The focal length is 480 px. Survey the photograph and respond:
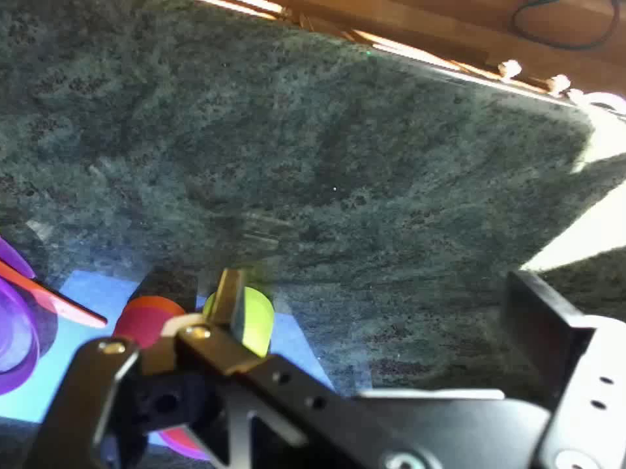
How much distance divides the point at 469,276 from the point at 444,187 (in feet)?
0.347

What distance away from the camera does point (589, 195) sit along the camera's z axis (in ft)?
1.484

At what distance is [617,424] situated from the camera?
0.083 metres

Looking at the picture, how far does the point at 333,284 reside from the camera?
1.617 ft

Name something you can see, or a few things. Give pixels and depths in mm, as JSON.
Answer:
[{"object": "countertop", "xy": [355, 163], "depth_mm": 429}]

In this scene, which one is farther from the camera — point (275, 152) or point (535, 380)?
point (535, 380)

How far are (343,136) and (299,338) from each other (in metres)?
0.230

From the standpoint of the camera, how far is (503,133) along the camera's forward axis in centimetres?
41.9

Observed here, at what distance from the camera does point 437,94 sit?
1.313 ft

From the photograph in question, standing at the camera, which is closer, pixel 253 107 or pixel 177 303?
pixel 253 107

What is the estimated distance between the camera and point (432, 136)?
419mm

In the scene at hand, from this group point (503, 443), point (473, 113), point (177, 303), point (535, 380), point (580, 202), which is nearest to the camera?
point (503, 443)

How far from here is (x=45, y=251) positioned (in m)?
0.462

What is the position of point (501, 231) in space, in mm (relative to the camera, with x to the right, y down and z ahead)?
(179, -3, 469)

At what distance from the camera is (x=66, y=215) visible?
0.444 metres

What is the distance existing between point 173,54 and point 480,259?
0.341 metres

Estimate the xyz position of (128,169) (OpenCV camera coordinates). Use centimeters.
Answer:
(-16.8, -6.0, 42.4)

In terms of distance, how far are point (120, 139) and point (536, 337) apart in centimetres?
37.2
